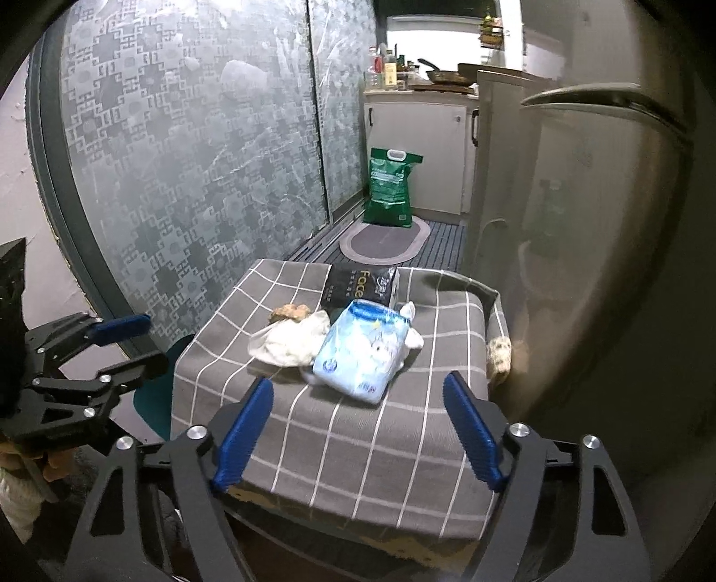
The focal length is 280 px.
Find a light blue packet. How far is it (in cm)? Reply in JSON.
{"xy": [359, 356], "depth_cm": 20.8}
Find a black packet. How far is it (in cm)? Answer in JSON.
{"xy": [349, 281], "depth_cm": 28.3}
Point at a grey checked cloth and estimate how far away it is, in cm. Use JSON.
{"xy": [391, 463], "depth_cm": 16.5}
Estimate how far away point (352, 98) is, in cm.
115.1
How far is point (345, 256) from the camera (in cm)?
122.6
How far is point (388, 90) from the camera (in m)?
1.127
